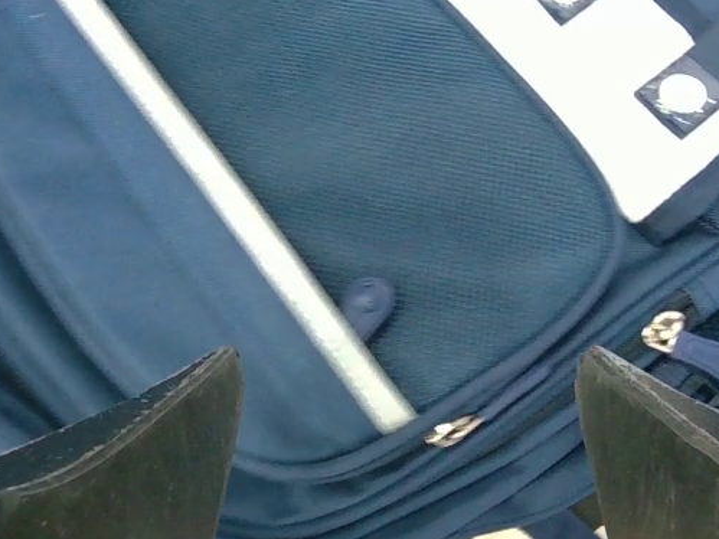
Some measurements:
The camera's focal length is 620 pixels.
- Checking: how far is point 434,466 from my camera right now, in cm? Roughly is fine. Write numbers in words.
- twenty centimetres
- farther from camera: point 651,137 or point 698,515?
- point 651,137
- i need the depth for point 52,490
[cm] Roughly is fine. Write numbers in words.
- seven centimetres
